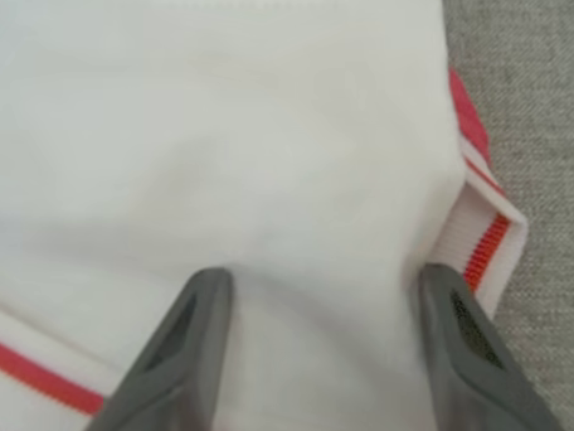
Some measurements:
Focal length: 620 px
Camera distance of the jersey at <312, 120>? Use a full sentence.
In this image, the depth of the jersey at <312, 120> is roughly 4 in.

Camera distance of the surface at <303, 124>? Use a full sentence.
In this image, the depth of the surface at <303, 124> is roughly 4 in.

Camera distance of the surface at <486, 306>? Use a full sentence.
In this image, the depth of the surface at <486, 306> is roughly 4 in.

